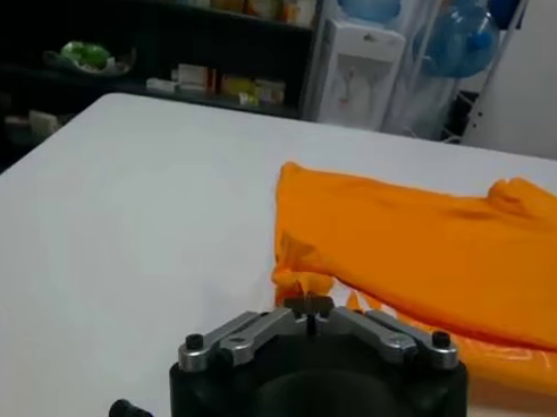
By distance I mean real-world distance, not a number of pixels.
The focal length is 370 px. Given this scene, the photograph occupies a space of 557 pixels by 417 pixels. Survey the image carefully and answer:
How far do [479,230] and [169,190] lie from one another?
372 mm

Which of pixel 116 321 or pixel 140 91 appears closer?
pixel 116 321

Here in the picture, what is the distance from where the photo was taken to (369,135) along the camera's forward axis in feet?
2.243

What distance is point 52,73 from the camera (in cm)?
166.6

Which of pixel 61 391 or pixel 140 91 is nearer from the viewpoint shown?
pixel 61 391

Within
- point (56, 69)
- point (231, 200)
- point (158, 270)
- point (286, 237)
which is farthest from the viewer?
point (56, 69)

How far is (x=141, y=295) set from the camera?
0.292 metres

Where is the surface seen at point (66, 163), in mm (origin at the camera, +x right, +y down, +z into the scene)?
(-247, -52, 439)

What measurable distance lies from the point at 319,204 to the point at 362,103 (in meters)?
1.335

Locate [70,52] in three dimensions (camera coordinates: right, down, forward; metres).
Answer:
(-0.892, -0.669, 1.617)

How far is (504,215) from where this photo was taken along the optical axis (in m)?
0.486

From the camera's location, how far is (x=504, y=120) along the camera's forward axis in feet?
6.711

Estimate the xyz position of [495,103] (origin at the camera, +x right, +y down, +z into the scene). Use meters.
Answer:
(1.185, -0.573, 1.996)

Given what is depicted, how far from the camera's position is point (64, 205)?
1.221ft

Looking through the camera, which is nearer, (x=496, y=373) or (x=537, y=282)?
(x=496, y=373)

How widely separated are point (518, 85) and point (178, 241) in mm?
2213

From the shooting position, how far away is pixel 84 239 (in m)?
0.336

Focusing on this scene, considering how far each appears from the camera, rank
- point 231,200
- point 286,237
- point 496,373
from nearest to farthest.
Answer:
point 496,373 → point 286,237 → point 231,200

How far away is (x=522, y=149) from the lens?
213.1cm

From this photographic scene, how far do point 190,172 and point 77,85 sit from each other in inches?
59.03

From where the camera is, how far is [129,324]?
26.9cm

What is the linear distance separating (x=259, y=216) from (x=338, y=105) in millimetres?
1363

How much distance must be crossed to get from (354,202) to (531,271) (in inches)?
8.15
